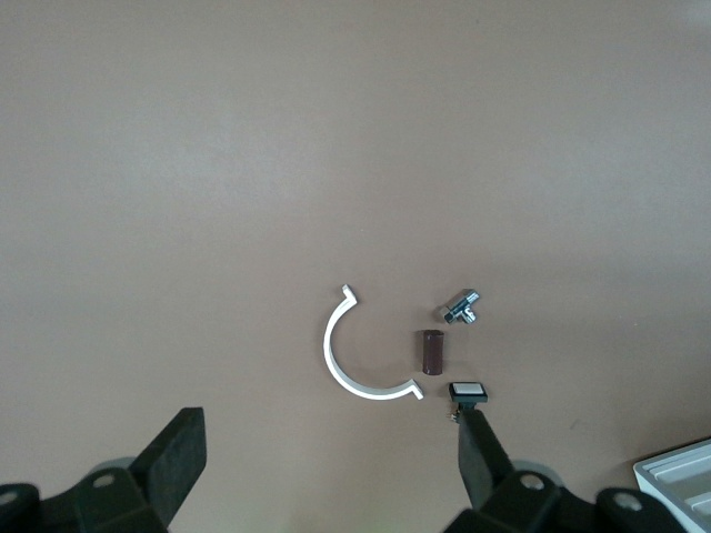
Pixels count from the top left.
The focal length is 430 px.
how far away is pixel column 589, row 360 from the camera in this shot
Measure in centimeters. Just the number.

64.3

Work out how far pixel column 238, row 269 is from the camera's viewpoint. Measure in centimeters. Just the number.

62.9

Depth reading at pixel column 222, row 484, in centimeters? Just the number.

68.1

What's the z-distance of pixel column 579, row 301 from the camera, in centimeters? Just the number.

63.0

